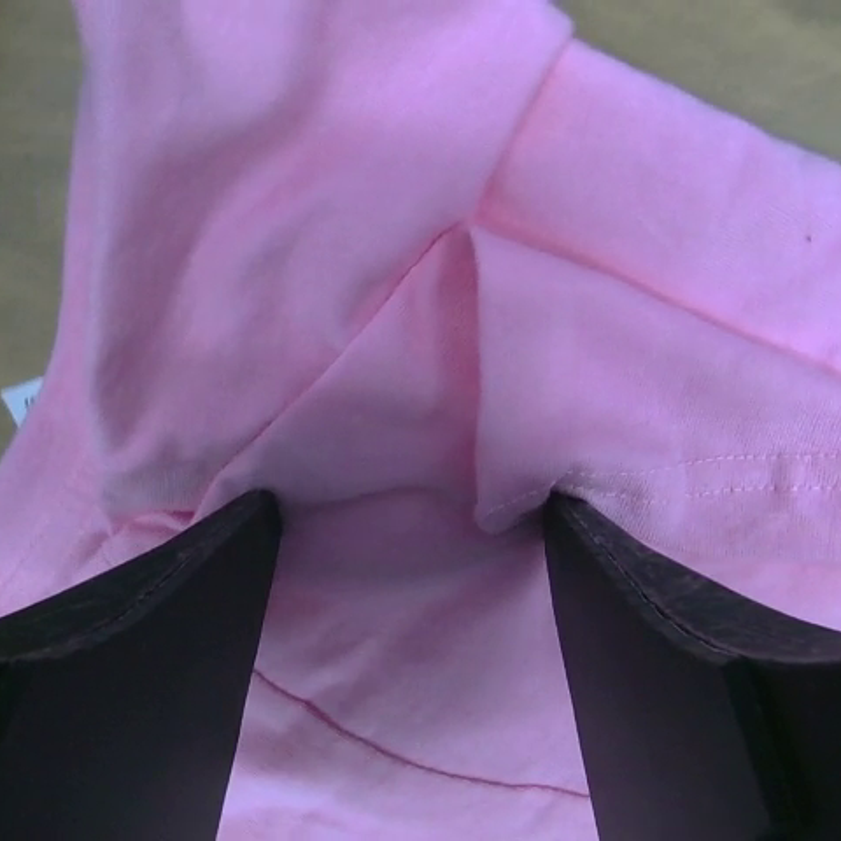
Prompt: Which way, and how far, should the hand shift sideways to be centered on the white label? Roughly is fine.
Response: left by 8 centimetres

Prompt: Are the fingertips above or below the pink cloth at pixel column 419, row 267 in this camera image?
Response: below

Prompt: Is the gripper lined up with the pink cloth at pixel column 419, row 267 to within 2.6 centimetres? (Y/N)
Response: N

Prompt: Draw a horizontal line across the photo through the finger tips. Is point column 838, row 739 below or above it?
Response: below

